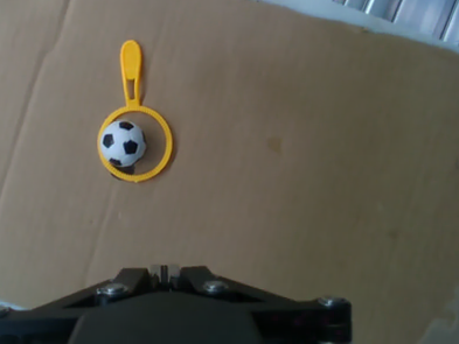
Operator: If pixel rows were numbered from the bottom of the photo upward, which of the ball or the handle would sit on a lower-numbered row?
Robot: the ball
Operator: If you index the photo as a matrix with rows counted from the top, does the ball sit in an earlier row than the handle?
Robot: no
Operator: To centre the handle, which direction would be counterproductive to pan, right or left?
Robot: right
